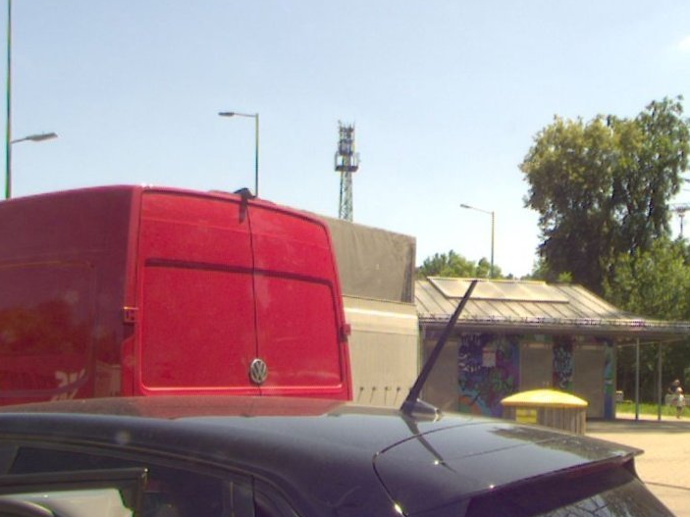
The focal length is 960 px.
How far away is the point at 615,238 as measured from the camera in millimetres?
62792

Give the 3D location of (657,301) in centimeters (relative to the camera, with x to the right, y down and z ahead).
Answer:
(1585, 211, 4785)

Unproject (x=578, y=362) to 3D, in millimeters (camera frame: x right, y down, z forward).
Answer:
(7368, 3127, 29710)

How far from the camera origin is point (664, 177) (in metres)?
62.9

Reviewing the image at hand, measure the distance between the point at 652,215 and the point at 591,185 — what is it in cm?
505

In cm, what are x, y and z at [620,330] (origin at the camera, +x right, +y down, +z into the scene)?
(816, 202, 2782)

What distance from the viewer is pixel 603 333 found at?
92.8ft

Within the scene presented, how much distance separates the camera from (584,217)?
64.6 meters

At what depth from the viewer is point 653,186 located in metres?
63.0

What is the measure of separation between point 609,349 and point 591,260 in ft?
117

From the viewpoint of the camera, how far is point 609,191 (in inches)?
2738

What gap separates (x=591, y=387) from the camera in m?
29.6

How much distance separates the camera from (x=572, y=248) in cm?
6467

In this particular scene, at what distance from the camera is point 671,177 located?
62.7 m
